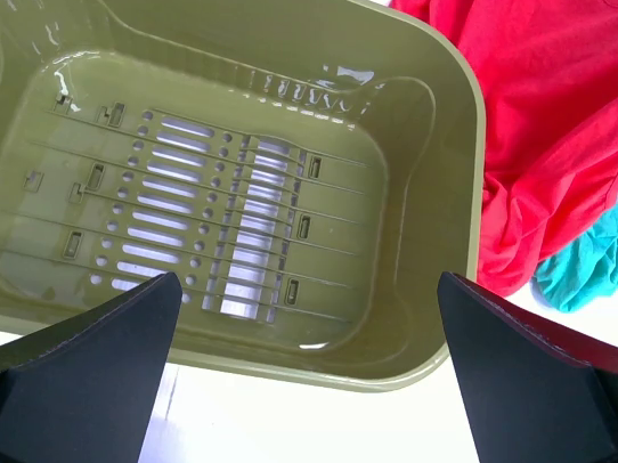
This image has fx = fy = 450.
closer one? the surface at (x=326, y=161) / the surface at (x=368, y=41)
Answer:
The surface at (x=368, y=41)
Distance of the surface at (x=398, y=306) from the lens?
Answer:
About 37.6 cm
Determine the distance from the surface at (x=427, y=146) to the surface at (x=92, y=106).
Answer:
About 30.7 cm
More than 60 cm between the camera and the surface at (x=19, y=155)? Answer yes or no.
Answer:
No
80 cm: is the surface at (x=427, y=146) farther than that from the camera? Answer yes or no.
Answer:
No
